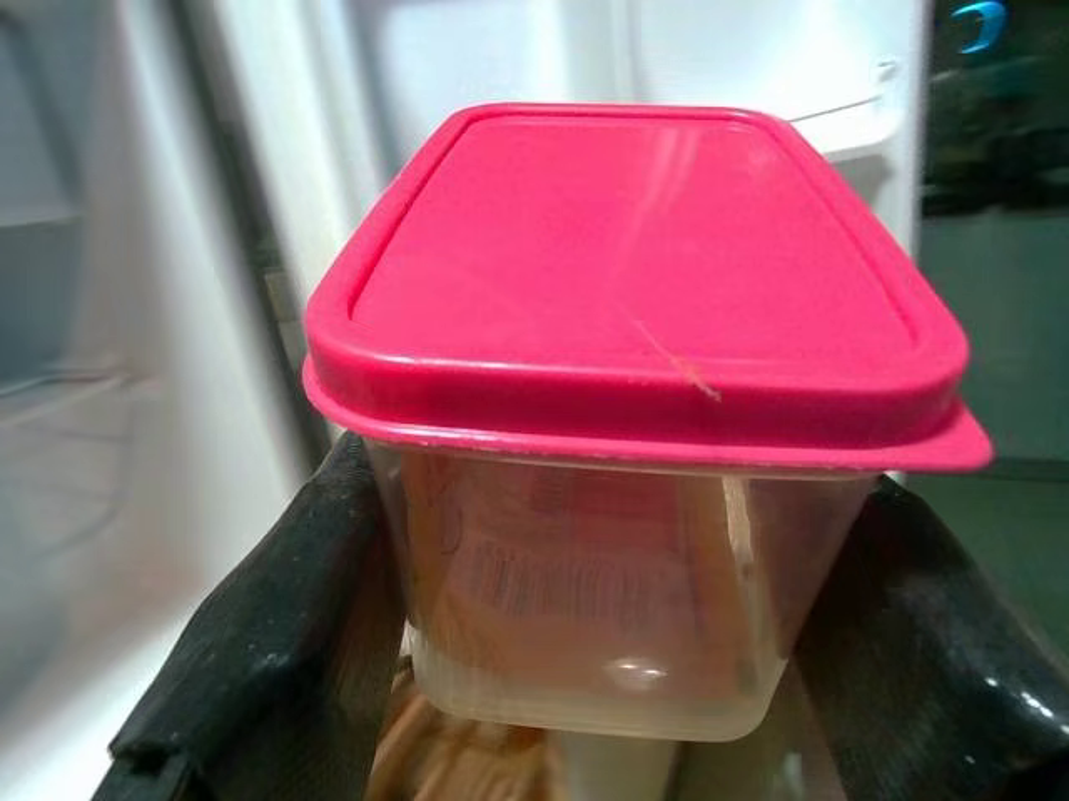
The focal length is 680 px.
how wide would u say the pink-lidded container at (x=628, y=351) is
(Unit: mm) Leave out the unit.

68

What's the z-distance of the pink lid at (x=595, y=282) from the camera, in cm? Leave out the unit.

6.9

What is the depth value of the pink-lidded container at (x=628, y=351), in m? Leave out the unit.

0.059

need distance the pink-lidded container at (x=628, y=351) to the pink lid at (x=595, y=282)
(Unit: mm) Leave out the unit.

14

